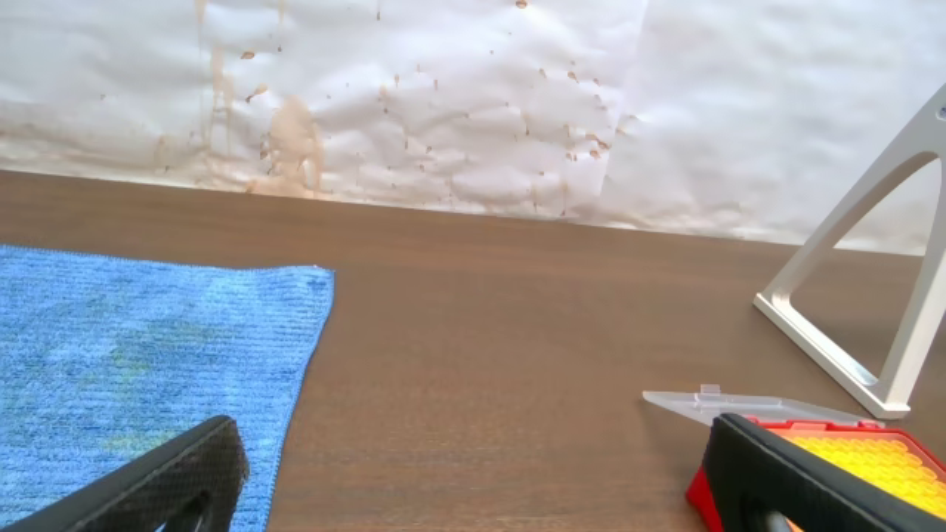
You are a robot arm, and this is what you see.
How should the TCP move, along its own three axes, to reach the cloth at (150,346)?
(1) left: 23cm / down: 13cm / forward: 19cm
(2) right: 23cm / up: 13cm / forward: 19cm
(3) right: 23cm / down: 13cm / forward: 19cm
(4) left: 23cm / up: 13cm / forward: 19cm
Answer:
1
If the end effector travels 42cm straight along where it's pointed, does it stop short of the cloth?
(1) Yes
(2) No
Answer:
2
